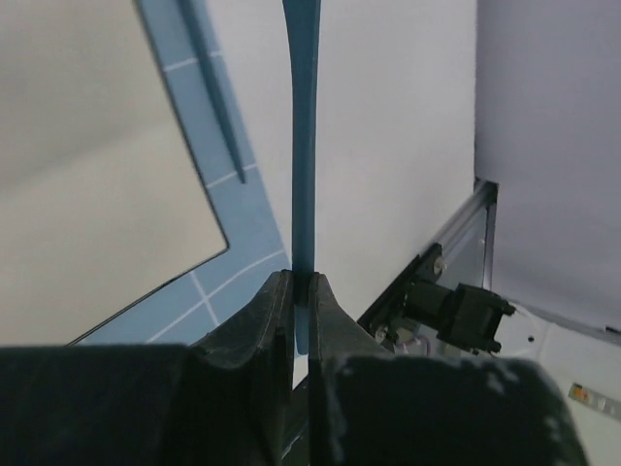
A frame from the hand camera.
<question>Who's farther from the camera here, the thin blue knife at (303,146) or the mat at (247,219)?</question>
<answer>The mat</answer>
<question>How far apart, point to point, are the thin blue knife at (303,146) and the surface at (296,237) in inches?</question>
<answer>1.3 in</answer>
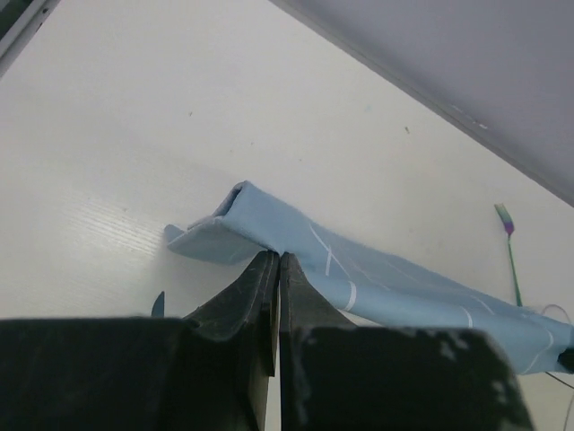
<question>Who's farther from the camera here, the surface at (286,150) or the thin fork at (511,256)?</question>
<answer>The thin fork at (511,256)</answer>
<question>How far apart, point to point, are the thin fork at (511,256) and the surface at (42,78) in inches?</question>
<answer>31.4 in</answer>
